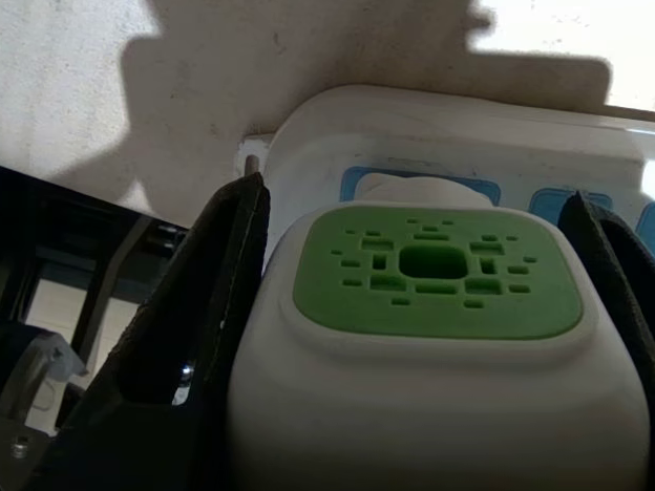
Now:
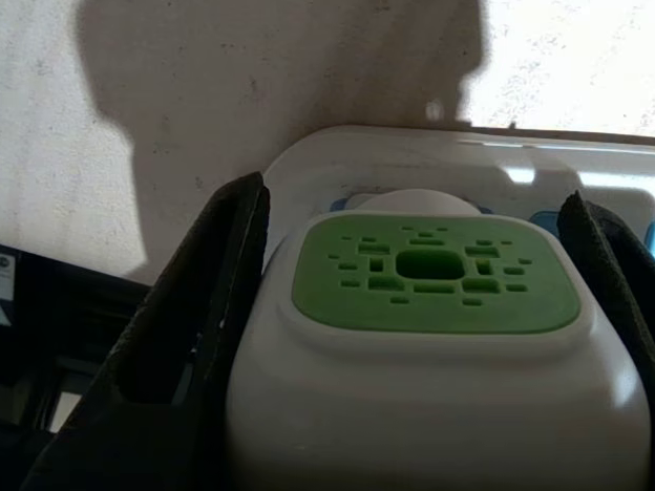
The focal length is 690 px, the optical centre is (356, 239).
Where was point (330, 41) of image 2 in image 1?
[356, 1]
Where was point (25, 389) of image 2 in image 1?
[3, 275]
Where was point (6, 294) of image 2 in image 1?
out of view
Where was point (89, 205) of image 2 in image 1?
[103, 141]
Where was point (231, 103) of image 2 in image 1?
[252, 54]
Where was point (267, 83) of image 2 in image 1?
[289, 37]
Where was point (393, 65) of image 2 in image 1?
[417, 30]
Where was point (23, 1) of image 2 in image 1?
out of view
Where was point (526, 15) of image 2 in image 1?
out of view
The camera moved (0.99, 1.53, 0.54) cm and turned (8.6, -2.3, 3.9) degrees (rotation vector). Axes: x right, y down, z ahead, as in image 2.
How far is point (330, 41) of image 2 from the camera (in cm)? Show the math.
In image 1: (356, 1)
Lens distortion: small
Corrected for the turn = (356, 1) rotated by (-8.6, 2.3, -3.9) degrees = (371, 111)
Parallax in y = 111 - 41 = 70 px
Pixels from centre = 111 - 239 = -128 px
Depth = (focal length * move down - pixels from centre * move ahead) / parallax = (690 * 1.53 - (-128) * 0.54) / 70 = (1055.7 - (-69.12)) / 70 = 1124.82 / 70 = 16.1 cm
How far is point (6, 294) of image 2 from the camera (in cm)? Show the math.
In image 1: out of view, so can't triangulate
Depth by eye: about 74.9 cm
